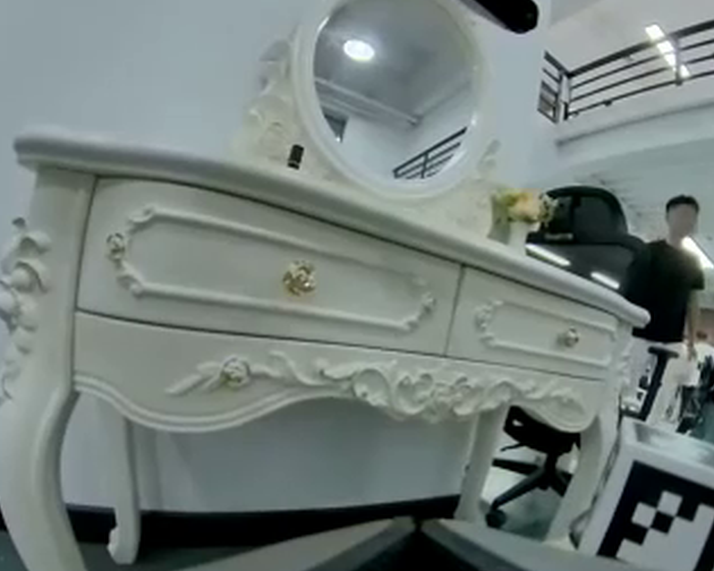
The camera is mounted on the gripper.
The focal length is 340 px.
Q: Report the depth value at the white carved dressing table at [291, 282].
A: 0.313 meters.
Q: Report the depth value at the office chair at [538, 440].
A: 0.969 meters.
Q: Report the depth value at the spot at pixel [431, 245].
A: 0.385 meters.
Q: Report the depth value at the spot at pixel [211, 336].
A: 0.302 meters.
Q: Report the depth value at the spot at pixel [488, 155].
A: 0.880 meters.
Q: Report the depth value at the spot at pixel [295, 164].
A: 0.659 meters.
